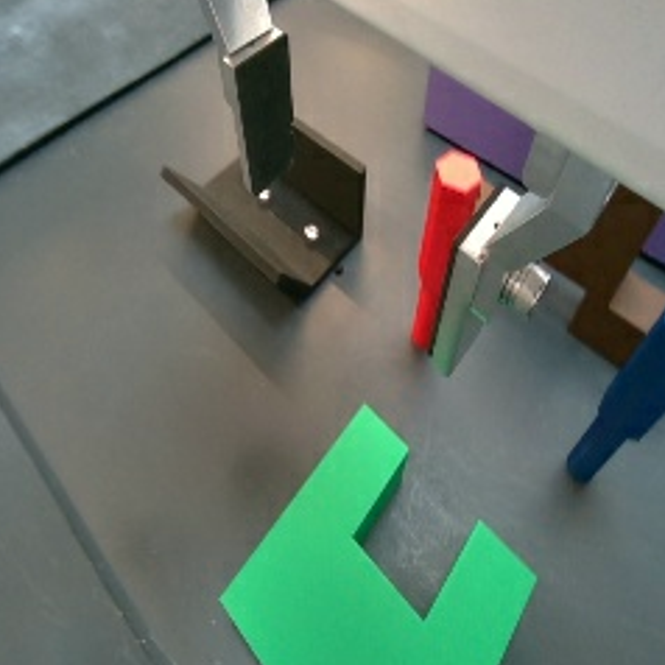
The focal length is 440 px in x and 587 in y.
Query: Need depth of pixel x=501, y=286 from the camera. Give it in centimetres. No need to be exact.
Result: 11 cm
Query: Tell me the distance from the viewpoint to pixel x=54, y=521. Give it in centimetres. No need to be exact.
Result: 22 cm
Query: Pixel x=426, y=280 — depth, in centimetres? No need to be exact.
Result: 25 cm
Query: Pixel x=339, y=420 is it farther from camera than pixel x=370, y=437?
Result: yes
